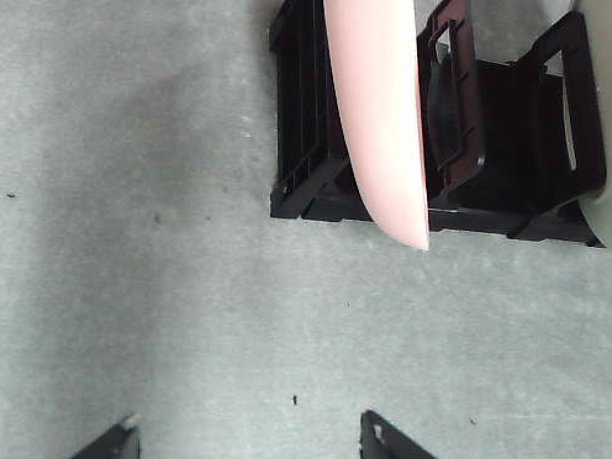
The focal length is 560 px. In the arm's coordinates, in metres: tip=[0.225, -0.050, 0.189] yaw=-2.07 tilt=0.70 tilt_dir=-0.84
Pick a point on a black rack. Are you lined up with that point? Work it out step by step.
Black rack: pixel (504, 175)
Going straight down, the gripper lands at: (162, 452)
Error right in the image ≈ 0.200 m
Error up in the image ≈ 0.166 m
Image right, in the arm's axes = (cos(yaw), sin(yaw)) = (cos(-2.07), sin(-2.07)) = (-0.479, -0.878)
Image up, in the arm's axes = (-sin(yaw), cos(yaw)) = (0.878, -0.479)
Move = error right × image right + error up × image up = 0.200 × (-0.479, -0.878) + 0.166 × (0.878, -0.479) = (0.050, -0.255) m
Target = tip + move = (0.225, -0.050) + (0.050, -0.255) = (0.275, -0.305) m
Distance to move = √(0.050² + (-0.255)²) = 0.260 m
Lined up (within 0.02 m)? 0.260 ≥ 0.02, so no
